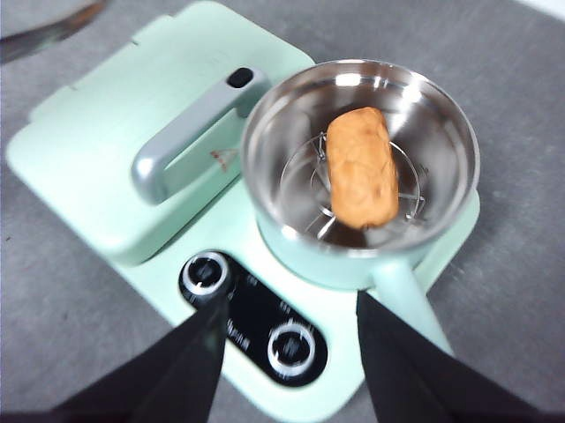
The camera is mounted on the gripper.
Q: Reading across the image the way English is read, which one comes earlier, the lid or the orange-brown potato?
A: The lid.
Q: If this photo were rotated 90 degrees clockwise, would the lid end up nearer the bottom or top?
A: Top.
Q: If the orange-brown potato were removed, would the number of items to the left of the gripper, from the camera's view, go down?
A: No.
